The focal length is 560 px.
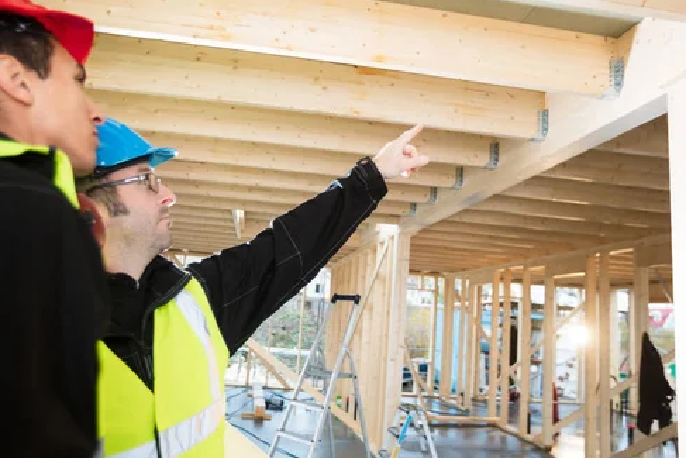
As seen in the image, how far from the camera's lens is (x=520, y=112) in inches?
146

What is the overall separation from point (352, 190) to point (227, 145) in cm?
348

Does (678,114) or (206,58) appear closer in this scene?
(678,114)

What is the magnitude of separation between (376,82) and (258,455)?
2.26 m

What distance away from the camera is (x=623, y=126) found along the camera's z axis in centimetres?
304

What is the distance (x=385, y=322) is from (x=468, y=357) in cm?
552

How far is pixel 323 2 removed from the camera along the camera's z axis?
266cm

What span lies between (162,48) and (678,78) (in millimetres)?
2692

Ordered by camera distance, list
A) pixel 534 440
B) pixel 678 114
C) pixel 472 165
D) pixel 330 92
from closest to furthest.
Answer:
pixel 678 114 < pixel 330 92 < pixel 472 165 < pixel 534 440

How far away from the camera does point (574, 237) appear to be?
7.46m

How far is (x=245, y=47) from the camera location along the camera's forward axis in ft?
8.61

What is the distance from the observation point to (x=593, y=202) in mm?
5257

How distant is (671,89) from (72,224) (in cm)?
271

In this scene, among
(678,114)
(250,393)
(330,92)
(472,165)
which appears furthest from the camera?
(250,393)

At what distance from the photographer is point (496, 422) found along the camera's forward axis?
9896 millimetres

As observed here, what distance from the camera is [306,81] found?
3390 mm

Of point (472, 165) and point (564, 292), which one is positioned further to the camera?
point (564, 292)

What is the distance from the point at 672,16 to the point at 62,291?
98.5 inches

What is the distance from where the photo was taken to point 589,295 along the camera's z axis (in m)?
7.53

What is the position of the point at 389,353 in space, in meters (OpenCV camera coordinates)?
(0.55, 1.46, 6.62)

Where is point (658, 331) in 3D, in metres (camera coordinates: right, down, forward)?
(8.46, 2.76, 15.22)

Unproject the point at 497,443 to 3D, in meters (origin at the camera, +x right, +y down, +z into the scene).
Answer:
(2.30, 3.18, 8.38)

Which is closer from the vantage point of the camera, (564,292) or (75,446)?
(75,446)
